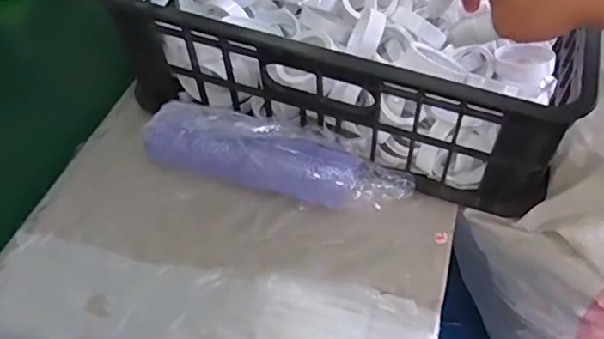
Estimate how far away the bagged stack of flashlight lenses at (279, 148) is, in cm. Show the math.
Edges: (146, 124), (412, 192)
True span ≈ 23.2 cm
Span in the image = √((412 − 146)² + (192 − 124)²) = 275 px
Focal length ≈ 550 px
Depth = focal length × true span / span in the image = 550 × 23.2 / 275 = 46.4 cm
